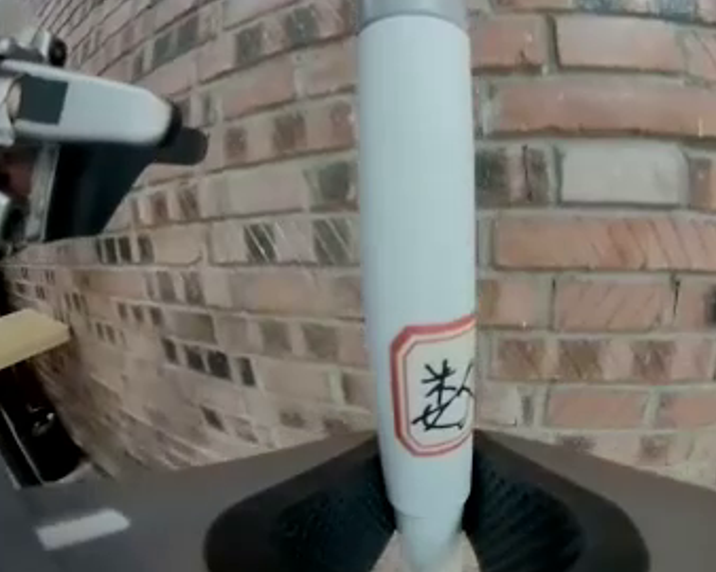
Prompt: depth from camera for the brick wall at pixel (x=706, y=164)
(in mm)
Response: ~162 mm

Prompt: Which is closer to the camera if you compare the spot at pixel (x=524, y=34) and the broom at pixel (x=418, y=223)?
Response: the broom at pixel (x=418, y=223)

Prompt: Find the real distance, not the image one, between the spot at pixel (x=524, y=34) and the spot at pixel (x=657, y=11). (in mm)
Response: ~129 mm

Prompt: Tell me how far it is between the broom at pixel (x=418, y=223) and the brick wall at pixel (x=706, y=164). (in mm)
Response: ~310 mm

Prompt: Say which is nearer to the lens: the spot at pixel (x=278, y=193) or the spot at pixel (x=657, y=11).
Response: the spot at pixel (x=657, y=11)

